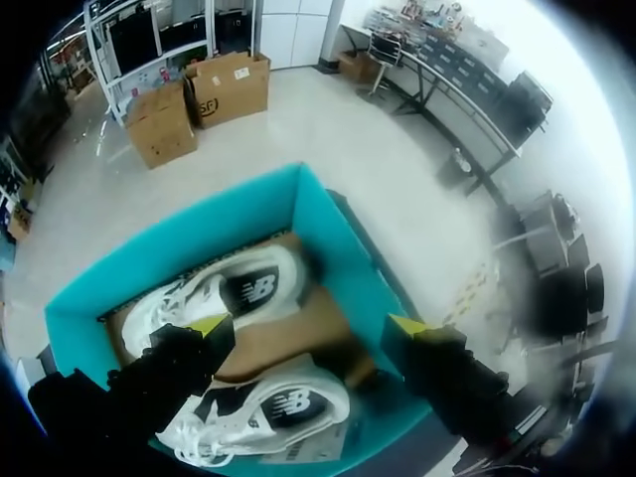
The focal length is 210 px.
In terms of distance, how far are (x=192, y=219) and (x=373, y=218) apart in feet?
4.044

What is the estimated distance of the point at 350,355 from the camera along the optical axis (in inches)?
10.56

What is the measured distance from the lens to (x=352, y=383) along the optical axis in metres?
0.252

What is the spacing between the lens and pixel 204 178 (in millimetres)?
1217

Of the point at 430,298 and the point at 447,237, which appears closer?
the point at 430,298

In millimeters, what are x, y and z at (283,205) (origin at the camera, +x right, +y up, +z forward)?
(-33, 42, 250)

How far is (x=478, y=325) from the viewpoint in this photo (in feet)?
3.712

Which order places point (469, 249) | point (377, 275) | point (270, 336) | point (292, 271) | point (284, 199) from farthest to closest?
1. point (469, 249)
2. point (270, 336)
3. point (284, 199)
4. point (292, 271)
5. point (377, 275)

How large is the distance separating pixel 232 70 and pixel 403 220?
1.626 metres

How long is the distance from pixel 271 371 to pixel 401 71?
297.7 centimetres

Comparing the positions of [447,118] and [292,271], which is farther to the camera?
[447,118]

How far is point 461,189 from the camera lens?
1598 mm

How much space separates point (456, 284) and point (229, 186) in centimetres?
169.6

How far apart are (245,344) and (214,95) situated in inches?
64.06

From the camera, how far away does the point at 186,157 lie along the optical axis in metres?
1.262

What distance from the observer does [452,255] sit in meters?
1.305

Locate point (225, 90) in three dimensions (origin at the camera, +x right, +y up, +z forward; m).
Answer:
(-0.637, 1.098, 1.167)

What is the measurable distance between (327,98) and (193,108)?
49.59 inches

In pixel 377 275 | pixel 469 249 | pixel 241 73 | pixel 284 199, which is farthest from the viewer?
pixel 469 249

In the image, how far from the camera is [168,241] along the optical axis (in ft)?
0.595

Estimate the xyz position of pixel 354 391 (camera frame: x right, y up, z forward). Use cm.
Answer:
(6.3, -22.4, 24.7)

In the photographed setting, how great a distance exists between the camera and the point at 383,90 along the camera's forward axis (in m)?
2.022

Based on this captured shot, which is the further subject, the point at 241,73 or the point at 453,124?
the point at 453,124
